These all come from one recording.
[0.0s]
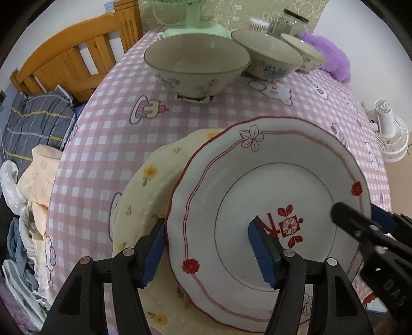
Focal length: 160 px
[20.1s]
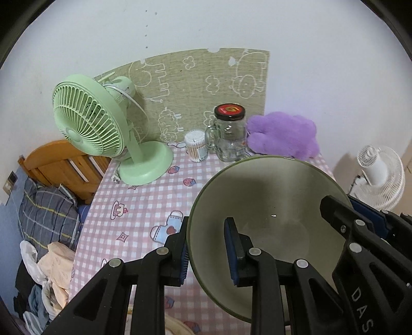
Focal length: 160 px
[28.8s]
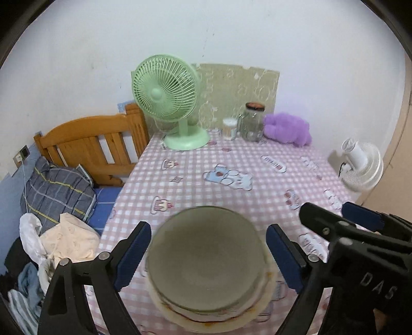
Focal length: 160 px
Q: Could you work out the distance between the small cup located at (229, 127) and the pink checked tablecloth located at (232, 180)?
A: approximately 228 mm
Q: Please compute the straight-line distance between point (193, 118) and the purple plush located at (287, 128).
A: approximately 389 mm
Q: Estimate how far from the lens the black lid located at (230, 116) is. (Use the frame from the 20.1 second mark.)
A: approximately 317 mm
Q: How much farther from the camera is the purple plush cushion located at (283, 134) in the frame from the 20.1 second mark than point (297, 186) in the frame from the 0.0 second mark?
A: 247 mm
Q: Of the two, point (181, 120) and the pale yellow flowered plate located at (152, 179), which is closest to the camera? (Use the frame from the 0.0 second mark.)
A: the pale yellow flowered plate located at (152, 179)
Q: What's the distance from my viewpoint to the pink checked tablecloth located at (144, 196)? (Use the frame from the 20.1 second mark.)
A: approximately 374 mm
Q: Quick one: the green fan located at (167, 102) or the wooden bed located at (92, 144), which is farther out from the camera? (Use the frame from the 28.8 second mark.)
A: the wooden bed
